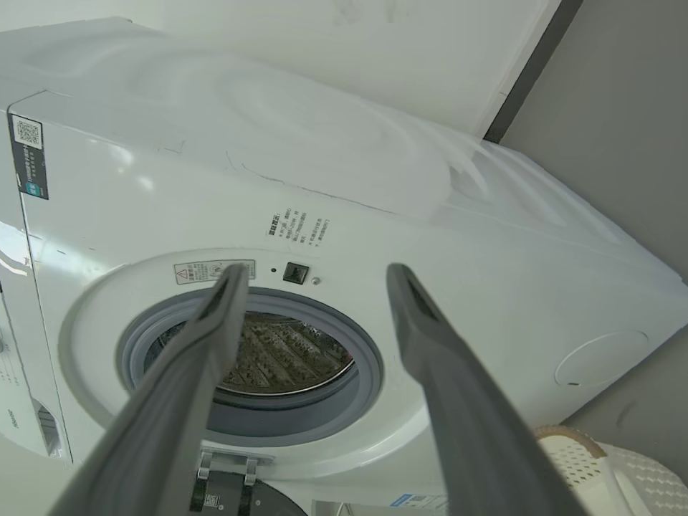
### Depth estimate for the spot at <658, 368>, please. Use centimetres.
46.1 cm or so.

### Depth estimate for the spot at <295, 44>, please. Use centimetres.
71.5 cm or so.

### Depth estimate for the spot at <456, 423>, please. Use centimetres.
7.0 cm or so.

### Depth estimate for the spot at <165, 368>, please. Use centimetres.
7.0 cm or so.

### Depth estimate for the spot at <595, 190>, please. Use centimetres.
61.4 cm or so.

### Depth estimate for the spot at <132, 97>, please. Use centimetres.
29.9 cm or so.

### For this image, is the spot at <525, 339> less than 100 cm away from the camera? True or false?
true

